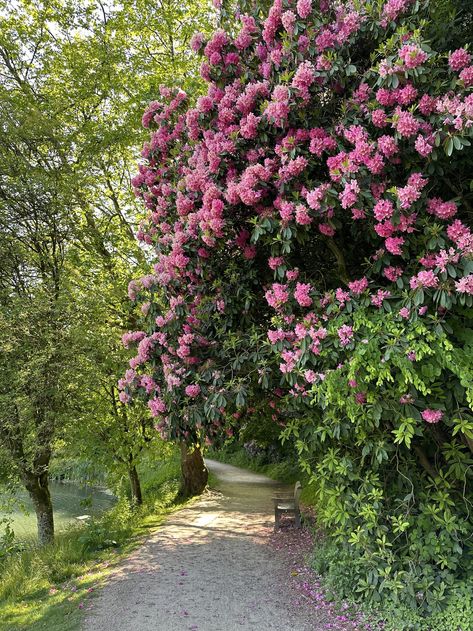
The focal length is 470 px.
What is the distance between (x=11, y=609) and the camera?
533 centimetres

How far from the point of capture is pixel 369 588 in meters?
4.42

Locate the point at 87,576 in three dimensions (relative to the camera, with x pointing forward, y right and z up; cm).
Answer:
(598, -191, -334)

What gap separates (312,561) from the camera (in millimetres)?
5742

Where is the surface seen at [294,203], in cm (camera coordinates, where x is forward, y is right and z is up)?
(368, 46, 88)

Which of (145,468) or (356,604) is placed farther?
(145,468)

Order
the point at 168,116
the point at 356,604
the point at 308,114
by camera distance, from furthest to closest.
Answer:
the point at 168,116
the point at 356,604
the point at 308,114

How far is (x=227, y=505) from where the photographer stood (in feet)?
35.5

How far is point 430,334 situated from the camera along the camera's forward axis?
3.18 m

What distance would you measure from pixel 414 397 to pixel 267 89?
9.18ft

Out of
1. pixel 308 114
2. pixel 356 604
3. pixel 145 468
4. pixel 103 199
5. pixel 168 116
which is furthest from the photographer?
pixel 145 468

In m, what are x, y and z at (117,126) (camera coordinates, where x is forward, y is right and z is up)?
(9.73, -2.48, 3.93)

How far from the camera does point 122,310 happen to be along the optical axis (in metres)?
8.87

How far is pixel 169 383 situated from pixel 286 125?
8.45ft

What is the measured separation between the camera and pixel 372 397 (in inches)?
139

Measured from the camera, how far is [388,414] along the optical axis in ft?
12.0

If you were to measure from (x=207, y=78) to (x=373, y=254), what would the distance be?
7.66 ft

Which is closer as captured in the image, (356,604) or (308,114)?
(308,114)

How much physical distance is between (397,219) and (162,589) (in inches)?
184

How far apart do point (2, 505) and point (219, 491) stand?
19.7ft

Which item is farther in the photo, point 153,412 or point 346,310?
point 153,412

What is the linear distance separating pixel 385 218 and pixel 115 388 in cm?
701

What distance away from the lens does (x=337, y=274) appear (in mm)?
4430
